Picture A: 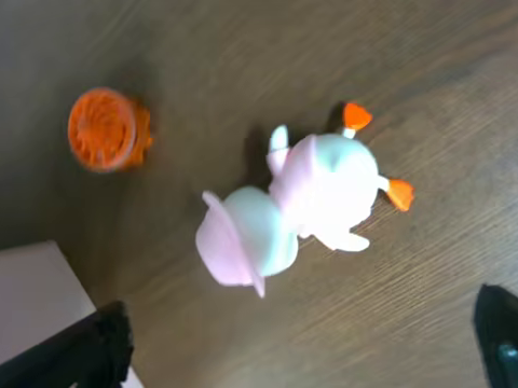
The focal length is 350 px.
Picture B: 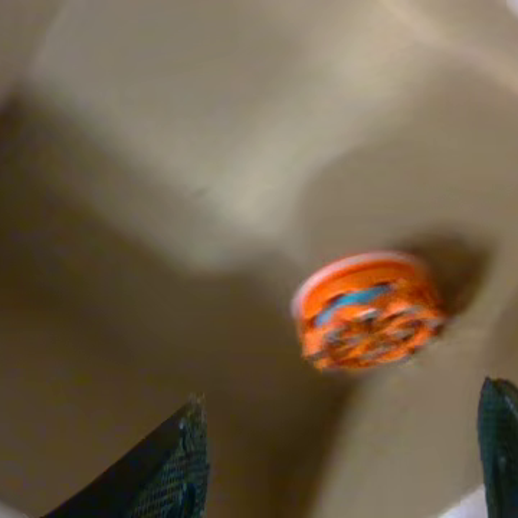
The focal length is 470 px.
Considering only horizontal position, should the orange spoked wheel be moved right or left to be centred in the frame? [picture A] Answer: Right.
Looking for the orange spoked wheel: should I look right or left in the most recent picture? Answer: Right.
